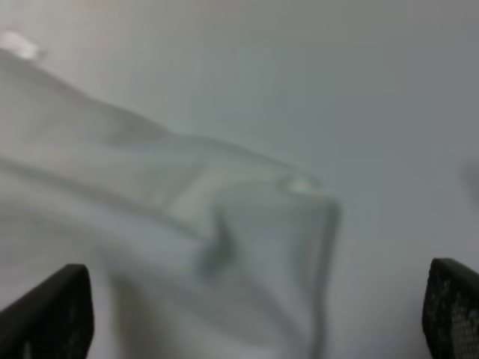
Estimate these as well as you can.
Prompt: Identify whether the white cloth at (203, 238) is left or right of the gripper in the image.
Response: I'd say left.

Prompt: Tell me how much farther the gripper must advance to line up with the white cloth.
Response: Close to 6.0 cm.

